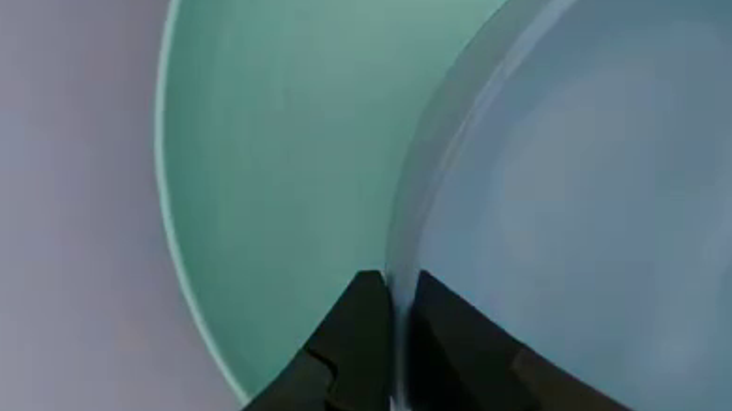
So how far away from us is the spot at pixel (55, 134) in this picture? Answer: From the lens, the spot at pixel (55, 134) is about 17 centimetres away.
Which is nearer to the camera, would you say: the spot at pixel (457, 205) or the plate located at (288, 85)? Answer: Out of the spot at pixel (457, 205) and the plate located at (288, 85), closest to the camera is the spot at pixel (457, 205).
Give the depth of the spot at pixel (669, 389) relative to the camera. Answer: The distance between the lens and the spot at pixel (669, 389) is 14 centimetres.
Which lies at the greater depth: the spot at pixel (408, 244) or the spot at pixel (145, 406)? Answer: Of the two, the spot at pixel (408, 244) and the spot at pixel (145, 406), the farther is the spot at pixel (145, 406).
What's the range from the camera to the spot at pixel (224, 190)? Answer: The camera sees the spot at pixel (224, 190) at a depth of 17 centimetres.
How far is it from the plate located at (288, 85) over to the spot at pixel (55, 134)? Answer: The distance separating the plate located at (288, 85) and the spot at pixel (55, 134) is roughly 7 centimetres.
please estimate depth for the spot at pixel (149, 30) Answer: The depth at the spot at pixel (149, 30) is 17 centimetres.
